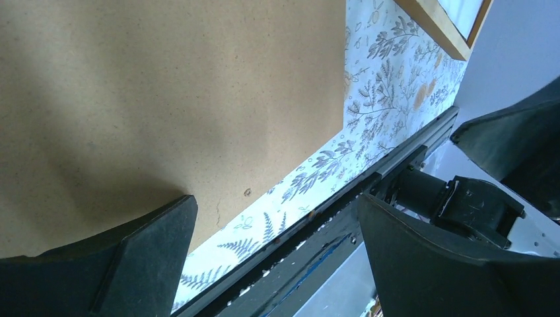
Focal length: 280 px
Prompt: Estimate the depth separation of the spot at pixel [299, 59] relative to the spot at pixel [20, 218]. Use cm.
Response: 7.1 cm

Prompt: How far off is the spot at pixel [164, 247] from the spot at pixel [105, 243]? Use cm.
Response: 3.0 cm

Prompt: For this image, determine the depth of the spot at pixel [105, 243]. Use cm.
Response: 8.0 cm

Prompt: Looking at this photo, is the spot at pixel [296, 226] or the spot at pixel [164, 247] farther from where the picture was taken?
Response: the spot at pixel [296, 226]

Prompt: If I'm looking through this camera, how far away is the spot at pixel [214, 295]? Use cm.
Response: 21.3 cm

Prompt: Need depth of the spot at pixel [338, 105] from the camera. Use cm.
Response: 22.7 cm

